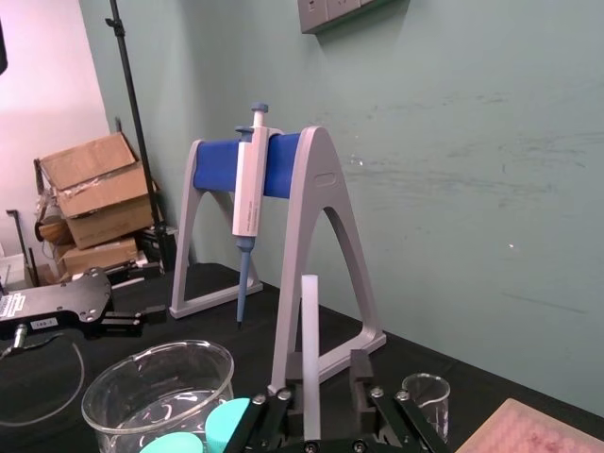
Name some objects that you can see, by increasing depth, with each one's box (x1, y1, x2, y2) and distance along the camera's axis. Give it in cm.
turquoise round cap: [205, 398, 250, 453]; 19.3 cm
small glass beaker: [82, 341, 234, 453]; 27.9 cm
small glass beaker: [402, 373, 450, 443]; 32.7 cm
gray blue pipette stand: [171, 126, 386, 393]; 35.6 cm
pipette: [232, 103, 279, 328]; 39.8 cm
cardboard box: [61, 238, 138, 276]; 157.2 cm
cardboard box: [40, 134, 153, 250]; 161.7 cm

